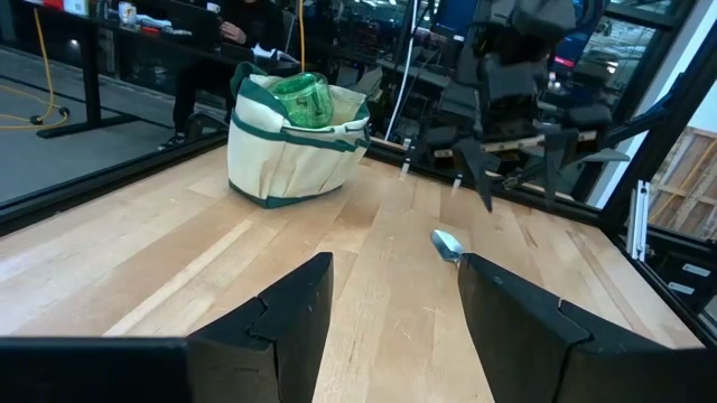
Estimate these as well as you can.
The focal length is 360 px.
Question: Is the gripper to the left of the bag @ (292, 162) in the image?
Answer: No.

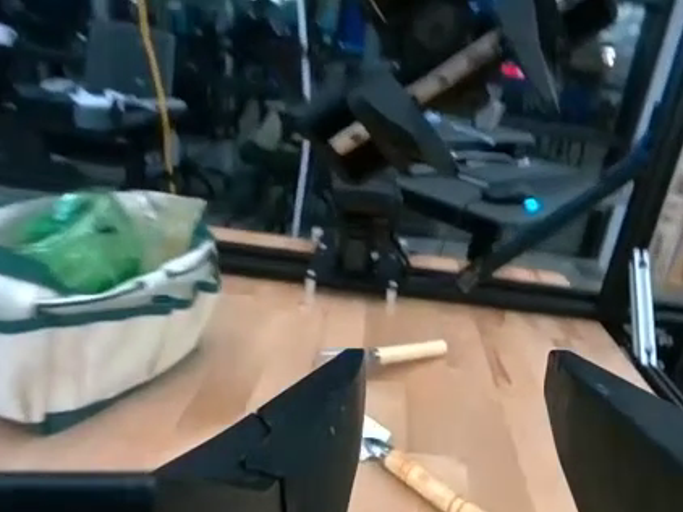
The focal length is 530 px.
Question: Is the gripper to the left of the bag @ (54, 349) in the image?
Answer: No.

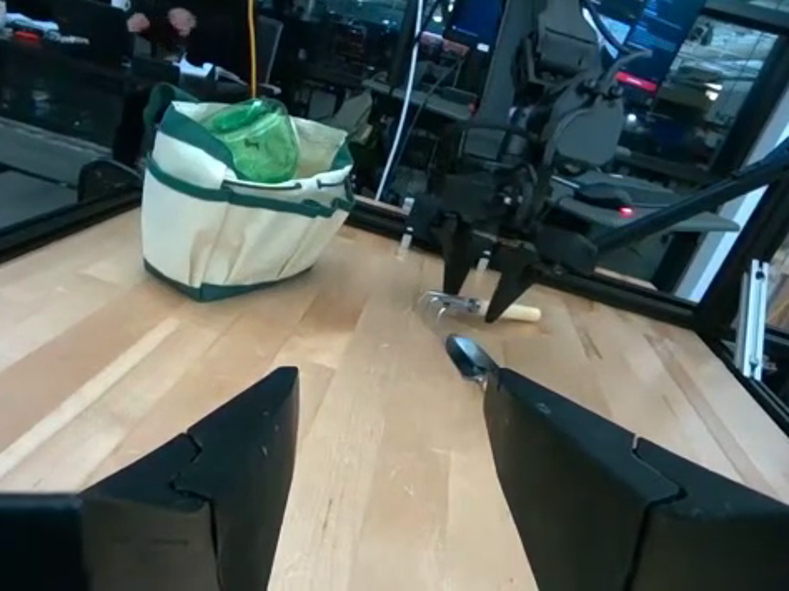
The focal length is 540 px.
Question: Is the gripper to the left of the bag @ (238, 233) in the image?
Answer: No.

